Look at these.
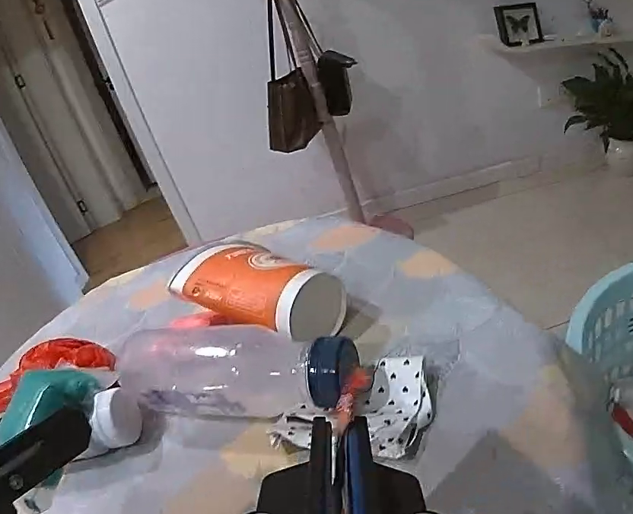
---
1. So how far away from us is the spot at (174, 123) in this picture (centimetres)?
Approx. 172.8 centimetres
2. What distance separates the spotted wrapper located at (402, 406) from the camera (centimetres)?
Approx. 24.8 centimetres
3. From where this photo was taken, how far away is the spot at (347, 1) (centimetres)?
Approx. 155.6 centimetres
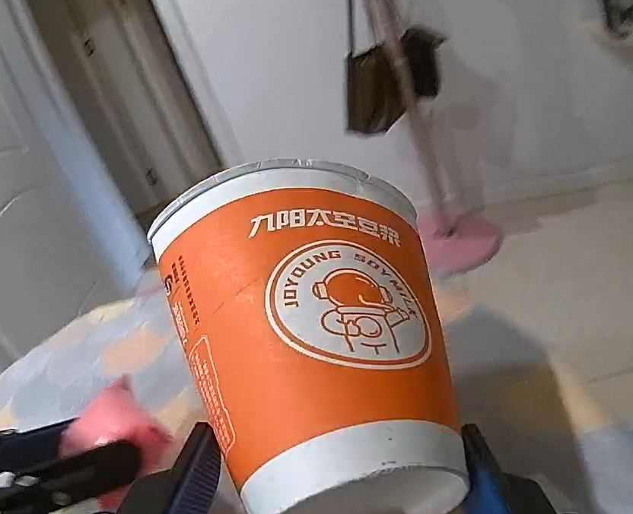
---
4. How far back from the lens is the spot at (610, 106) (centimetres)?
Approx. 143.9 centimetres
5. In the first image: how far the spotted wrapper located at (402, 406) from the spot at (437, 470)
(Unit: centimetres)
Approx. 4.5 centimetres
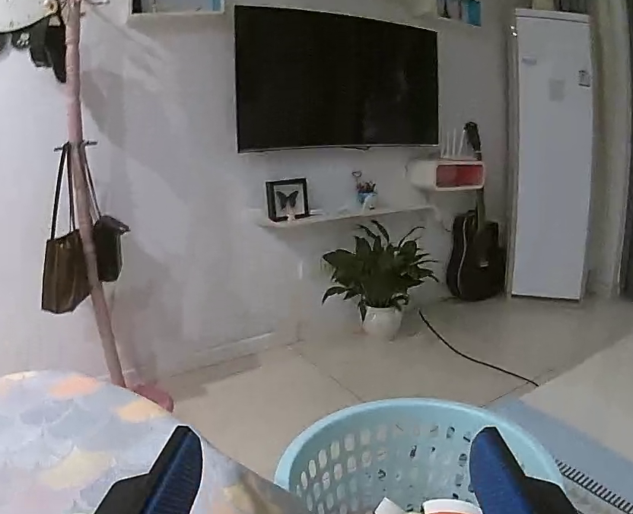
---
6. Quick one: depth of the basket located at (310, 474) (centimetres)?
Approx. 44.9 centimetres
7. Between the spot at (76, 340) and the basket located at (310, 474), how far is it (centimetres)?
Approx. 157.2 centimetres
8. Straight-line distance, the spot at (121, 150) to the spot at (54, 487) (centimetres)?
Approx. 163.1 centimetres
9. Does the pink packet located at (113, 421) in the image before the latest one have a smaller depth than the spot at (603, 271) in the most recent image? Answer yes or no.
Yes
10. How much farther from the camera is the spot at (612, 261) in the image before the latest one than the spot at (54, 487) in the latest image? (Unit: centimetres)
97.9 centimetres
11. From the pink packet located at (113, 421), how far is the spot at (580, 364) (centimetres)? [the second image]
Approx. 112.6 centimetres
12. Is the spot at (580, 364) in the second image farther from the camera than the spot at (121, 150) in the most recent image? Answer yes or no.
No
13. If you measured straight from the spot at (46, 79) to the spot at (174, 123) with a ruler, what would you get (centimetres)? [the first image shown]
Approx. 175.2 centimetres
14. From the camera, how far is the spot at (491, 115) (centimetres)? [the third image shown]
Approx. 257.5 centimetres
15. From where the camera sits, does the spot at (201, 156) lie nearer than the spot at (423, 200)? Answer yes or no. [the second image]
No
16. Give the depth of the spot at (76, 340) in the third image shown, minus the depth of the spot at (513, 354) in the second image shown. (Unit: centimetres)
150.0 centimetres
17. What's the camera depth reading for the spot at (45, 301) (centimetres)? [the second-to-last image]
Approx. 158.0 centimetres
